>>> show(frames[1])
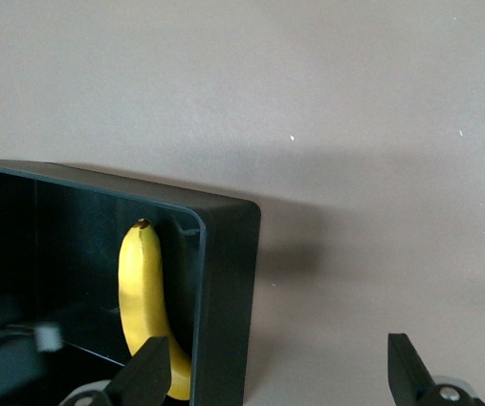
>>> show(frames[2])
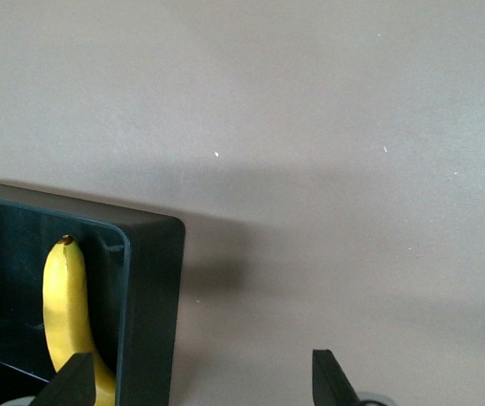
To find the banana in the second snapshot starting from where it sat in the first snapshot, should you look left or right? Left
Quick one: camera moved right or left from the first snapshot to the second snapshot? Right
